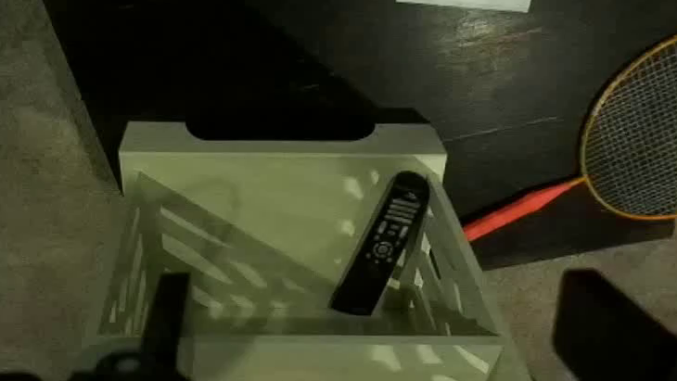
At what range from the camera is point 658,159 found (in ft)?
3.499

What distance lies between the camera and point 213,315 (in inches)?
39.05

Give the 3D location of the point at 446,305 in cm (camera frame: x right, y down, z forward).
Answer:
(12.0, 13.1, 78.8)

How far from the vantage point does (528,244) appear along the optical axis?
1.117 metres

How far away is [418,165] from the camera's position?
87.8cm

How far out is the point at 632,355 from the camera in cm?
13.6

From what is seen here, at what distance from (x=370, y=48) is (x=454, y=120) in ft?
0.548

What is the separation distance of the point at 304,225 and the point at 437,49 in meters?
0.287

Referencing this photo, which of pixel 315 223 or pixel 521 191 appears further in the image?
pixel 521 191

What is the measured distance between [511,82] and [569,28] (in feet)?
0.312

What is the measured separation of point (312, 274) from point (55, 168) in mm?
752

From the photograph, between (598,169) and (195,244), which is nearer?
(195,244)

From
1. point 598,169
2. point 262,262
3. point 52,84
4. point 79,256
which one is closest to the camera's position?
point 262,262

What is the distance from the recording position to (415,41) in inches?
35.57

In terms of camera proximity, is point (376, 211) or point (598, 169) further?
point (598, 169)

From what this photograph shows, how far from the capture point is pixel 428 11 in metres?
0.885

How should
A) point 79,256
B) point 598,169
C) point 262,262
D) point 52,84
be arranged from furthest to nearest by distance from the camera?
point 79,256 → point 52,84 → point 598,169 → point 262,262

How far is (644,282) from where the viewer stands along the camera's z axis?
5.160 ft

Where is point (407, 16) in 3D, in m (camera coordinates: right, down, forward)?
(0.084, -0.219, 0.884)

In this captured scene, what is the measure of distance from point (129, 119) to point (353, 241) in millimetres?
352

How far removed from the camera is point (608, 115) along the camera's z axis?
1008 millimetres

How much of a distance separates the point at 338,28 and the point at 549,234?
1.590 feet

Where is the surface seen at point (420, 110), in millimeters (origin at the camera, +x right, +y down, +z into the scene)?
(109, -109, 960)
